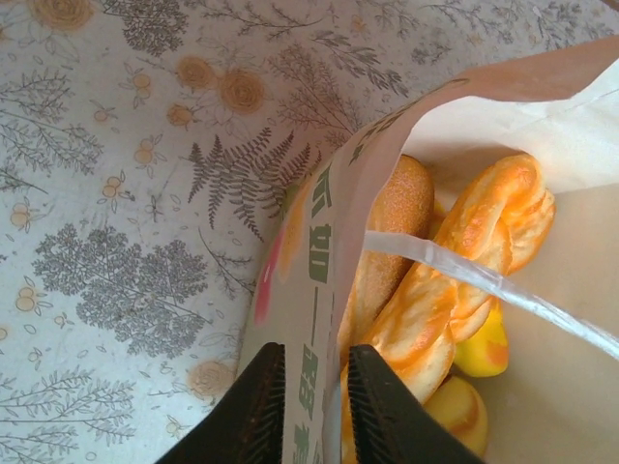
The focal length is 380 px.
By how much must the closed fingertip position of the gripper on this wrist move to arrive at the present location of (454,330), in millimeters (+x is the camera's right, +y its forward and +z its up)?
(71, 94, -17)

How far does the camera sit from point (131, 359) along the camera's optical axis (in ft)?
0.92

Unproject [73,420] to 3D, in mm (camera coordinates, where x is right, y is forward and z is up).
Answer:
(-167, 265, -134)

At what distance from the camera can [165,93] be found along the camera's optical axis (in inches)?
12.02

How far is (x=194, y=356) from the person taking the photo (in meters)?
0.29

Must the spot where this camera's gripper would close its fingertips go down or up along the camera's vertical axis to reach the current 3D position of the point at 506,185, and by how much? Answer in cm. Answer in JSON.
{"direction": "up", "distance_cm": 5.3}

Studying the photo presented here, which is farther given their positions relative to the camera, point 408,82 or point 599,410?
point 408,82

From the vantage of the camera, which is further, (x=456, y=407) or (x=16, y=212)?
(x=16, y=212)

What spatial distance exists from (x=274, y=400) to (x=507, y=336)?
198 millimetres

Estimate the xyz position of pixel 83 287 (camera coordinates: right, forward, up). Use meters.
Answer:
(-0.166, 0.274, -0.041)

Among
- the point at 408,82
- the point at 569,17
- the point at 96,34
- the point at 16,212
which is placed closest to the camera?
the point at 16,212

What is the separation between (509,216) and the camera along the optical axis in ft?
0.59

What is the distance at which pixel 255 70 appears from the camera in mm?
332

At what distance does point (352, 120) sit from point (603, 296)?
0.24 meters

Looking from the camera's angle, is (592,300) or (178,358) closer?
(592,300)

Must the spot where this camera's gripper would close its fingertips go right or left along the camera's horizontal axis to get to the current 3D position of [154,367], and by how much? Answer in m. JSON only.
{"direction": "left", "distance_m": 0.120}

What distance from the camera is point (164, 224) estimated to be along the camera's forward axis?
296mm

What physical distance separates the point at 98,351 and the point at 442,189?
264 mm

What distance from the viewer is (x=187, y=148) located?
307mm

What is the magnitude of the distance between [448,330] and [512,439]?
0.10 m

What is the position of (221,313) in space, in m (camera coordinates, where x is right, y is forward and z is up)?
(-0.072, 0.304, -0.067)

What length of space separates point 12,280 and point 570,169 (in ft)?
1.14

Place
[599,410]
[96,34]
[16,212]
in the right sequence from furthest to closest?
[96,34], [16,212], [599,410]

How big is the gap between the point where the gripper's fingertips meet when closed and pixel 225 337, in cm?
22.6

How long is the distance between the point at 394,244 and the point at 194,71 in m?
0.24

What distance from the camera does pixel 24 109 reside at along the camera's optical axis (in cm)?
27.2

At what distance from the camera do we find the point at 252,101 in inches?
12.94
